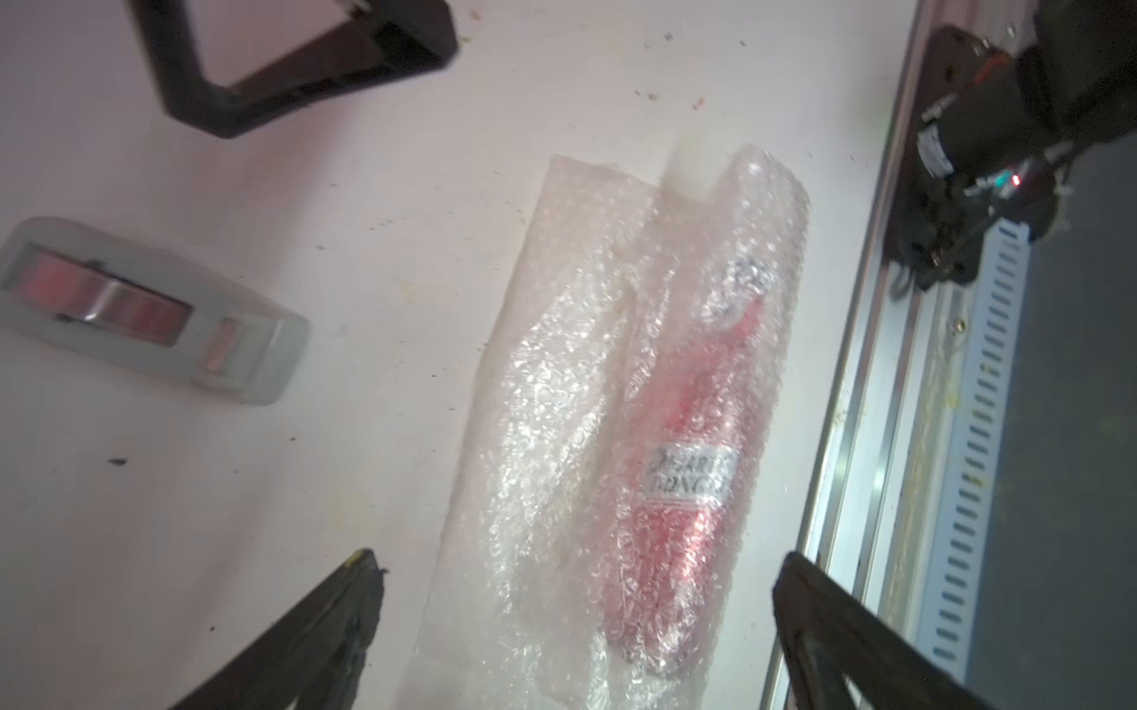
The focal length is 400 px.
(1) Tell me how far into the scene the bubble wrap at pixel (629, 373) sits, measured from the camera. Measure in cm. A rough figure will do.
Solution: Approx. 24 centimeters
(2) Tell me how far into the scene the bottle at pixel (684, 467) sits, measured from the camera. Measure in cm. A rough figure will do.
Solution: Approx. 20 centimeters
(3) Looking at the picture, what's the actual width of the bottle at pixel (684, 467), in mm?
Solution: Approx. 64 millimeters
